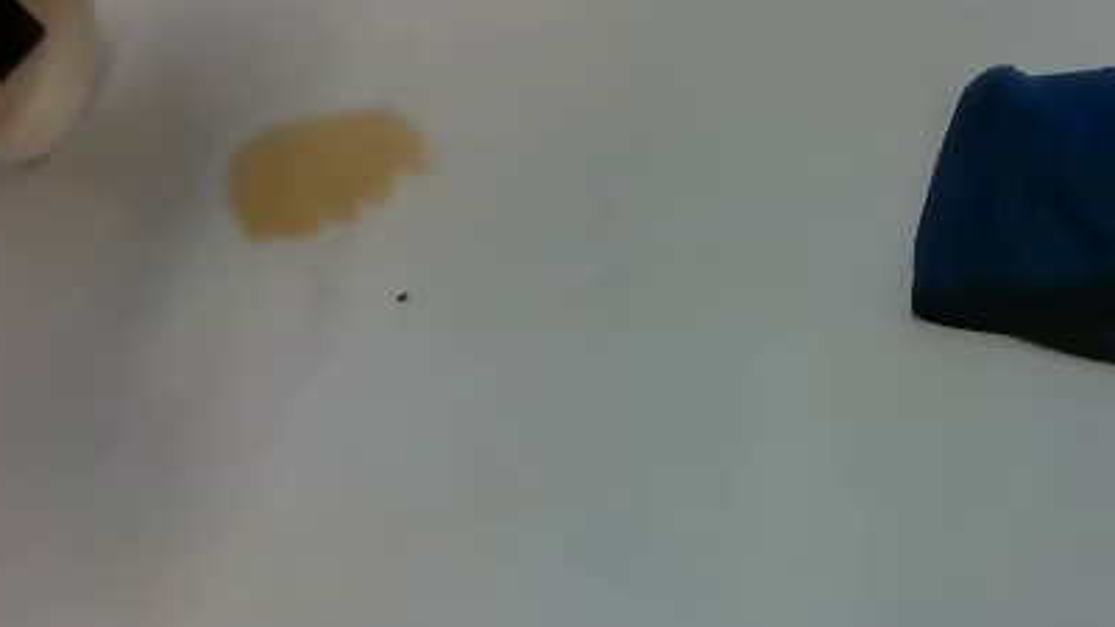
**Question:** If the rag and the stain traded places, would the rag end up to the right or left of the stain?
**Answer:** left

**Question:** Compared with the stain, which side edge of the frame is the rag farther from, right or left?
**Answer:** left

